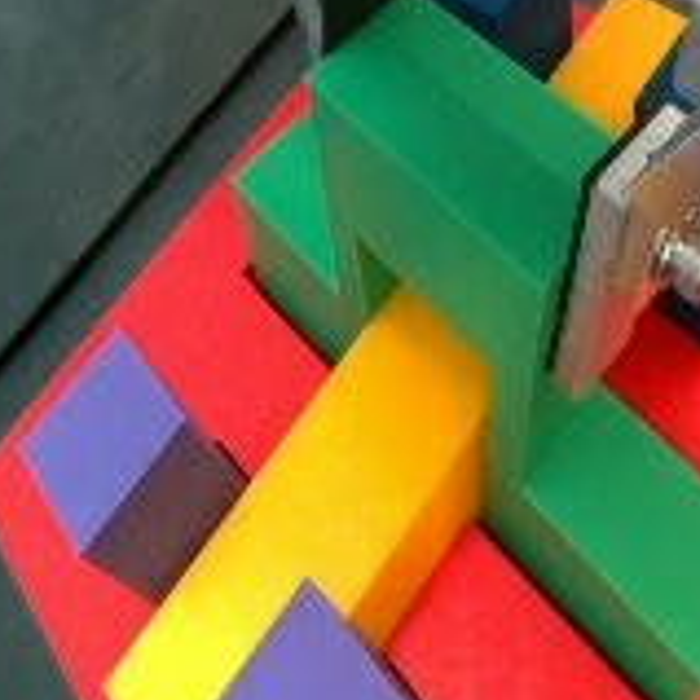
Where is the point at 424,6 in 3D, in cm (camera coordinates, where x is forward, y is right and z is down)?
(15.6, 1.7, -5.8)

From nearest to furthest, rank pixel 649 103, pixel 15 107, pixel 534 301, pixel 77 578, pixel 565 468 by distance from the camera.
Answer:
1. pixel 534 301
2. pixel 649 103
3. pixel 565 468
4. pixel 77 578
5. pixel 15 107

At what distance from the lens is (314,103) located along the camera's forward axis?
15.2cm

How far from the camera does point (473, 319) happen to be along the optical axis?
0.144m

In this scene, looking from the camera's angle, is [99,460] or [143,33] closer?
[99,460]

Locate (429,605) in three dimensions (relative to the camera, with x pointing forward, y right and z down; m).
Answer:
(0.174, 0.020, 0.049)

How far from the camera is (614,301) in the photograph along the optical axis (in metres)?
0.118

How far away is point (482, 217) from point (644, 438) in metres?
0.072

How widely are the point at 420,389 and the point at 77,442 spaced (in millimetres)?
78

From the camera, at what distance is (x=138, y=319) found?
0.242 m

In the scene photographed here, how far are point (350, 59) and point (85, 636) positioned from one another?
0.460 feet

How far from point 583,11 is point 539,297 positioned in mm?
150

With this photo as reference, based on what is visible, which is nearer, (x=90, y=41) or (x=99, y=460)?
(x=99, y=460)

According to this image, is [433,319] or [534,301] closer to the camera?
[534,301]

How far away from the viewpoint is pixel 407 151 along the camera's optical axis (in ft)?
0.450

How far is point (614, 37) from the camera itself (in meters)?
0.191

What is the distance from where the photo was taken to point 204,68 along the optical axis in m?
0.350

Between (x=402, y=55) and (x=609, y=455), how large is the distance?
8.7cm

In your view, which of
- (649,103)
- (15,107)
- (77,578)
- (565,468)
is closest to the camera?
(649,103)

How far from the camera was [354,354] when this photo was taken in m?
0.177

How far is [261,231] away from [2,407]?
17.1 cm

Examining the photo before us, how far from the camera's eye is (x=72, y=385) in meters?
0.164

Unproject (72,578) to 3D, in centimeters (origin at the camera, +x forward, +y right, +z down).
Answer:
(20.9, -8.1, 5.1)
